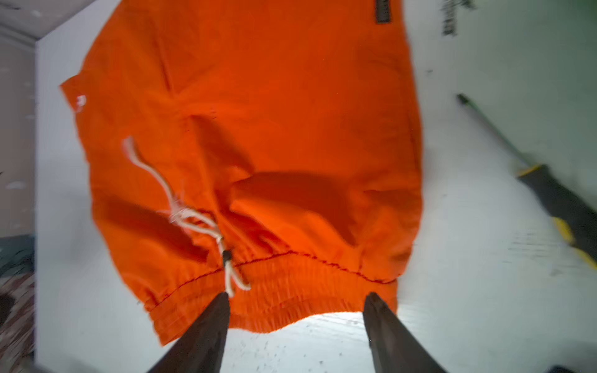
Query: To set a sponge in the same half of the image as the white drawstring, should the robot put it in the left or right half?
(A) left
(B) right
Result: (A) left
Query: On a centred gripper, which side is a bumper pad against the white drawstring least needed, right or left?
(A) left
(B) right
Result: (B) right
